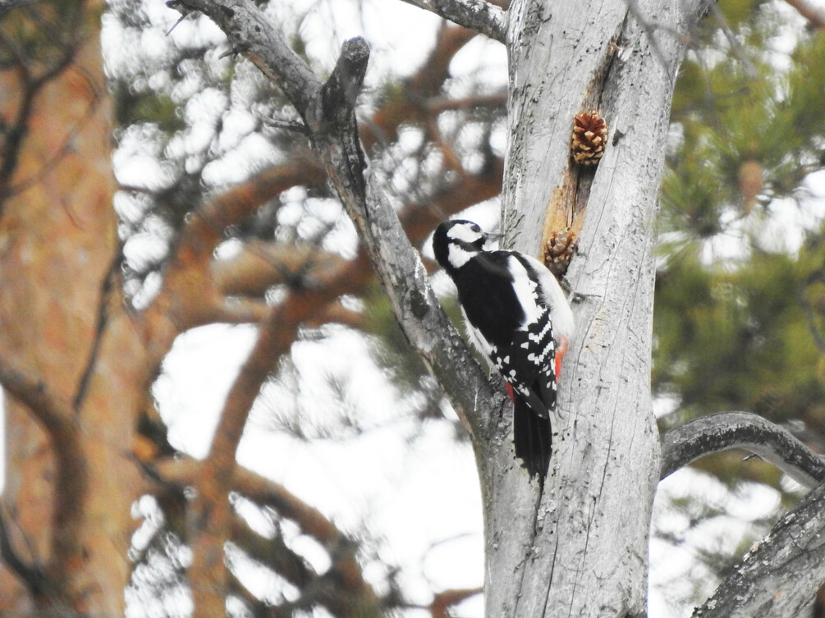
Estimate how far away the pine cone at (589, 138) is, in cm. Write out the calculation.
Edge pixels: (593, 110), (584, 166)
Actual span ≈ 5.1 cm
Span in pixels = √((593 − 584)² + (166 − 110)²) = 57 px
Focal length ≈ 13900 px
Depth = focal length × actual span ÷ span in pixels = 13900 × 5.1 ÷ 57 = 1243.7 cm
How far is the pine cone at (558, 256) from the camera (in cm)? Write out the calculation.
Edge pixels: (571, 229), (553, 273)
Actual span ≈ 4.4 cm
Span in pixels = √((571 − 553)² + (273 − 229)²) = 48 px
Depth = focal length × actual span ÷ span in pixels = 13900 × 4.4 ÷ 48 = 1274.2 cm
